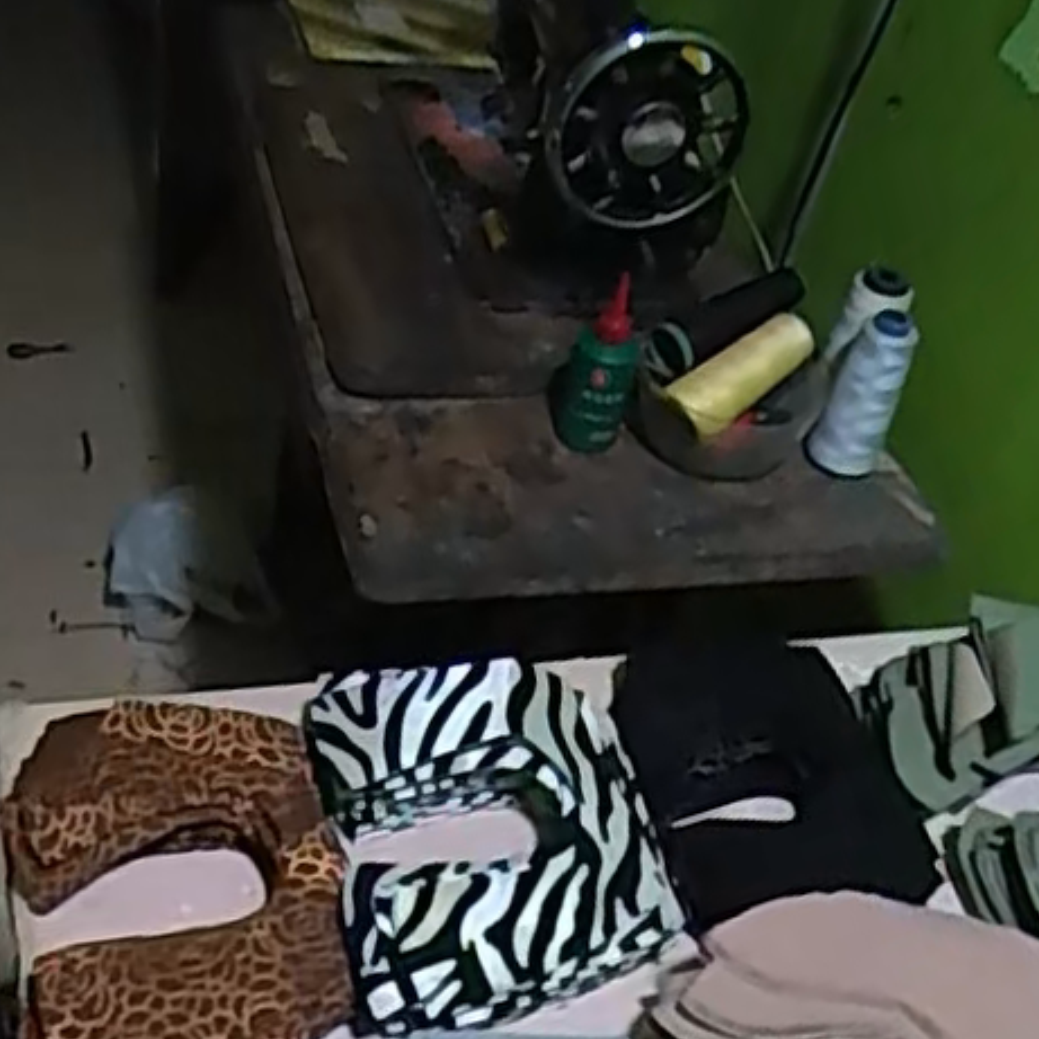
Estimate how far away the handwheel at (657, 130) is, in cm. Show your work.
Opposite edges: (541, 134), (746, 133)
Actual span ≈ 13.7 cm
Span in pixels = √((746 − 541)² + (134 − 133)²) = 205 px
Focal length ≈ 1370 px
Distance from the camera = focal length × actual span ÷ span in pixels = 1370 × 13.7 ÷ 205 = 91.6 cm
